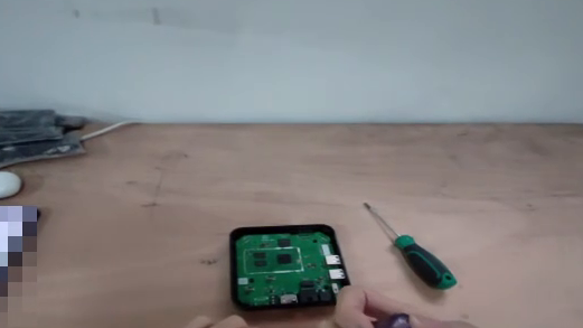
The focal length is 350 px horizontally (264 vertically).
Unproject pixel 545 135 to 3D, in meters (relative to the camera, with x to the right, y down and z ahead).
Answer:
(0.433, -0.061, 0.625)

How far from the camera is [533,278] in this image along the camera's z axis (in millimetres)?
348

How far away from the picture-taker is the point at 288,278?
31.7 centimetres

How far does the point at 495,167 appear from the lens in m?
0.522

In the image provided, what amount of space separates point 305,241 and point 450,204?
209mm

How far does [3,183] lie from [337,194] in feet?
1.239

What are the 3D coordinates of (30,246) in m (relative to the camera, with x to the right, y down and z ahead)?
(-0.284, 0.119, 0.364)

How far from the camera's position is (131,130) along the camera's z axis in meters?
0.525

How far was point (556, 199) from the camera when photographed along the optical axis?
18.69 inches

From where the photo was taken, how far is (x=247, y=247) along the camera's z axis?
1.137 ft

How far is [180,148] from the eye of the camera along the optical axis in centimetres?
49.2

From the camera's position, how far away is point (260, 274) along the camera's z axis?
0.320m

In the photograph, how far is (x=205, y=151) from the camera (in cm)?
49.1

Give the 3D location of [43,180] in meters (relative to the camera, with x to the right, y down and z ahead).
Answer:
(-0.296, 0.027, 0.418)
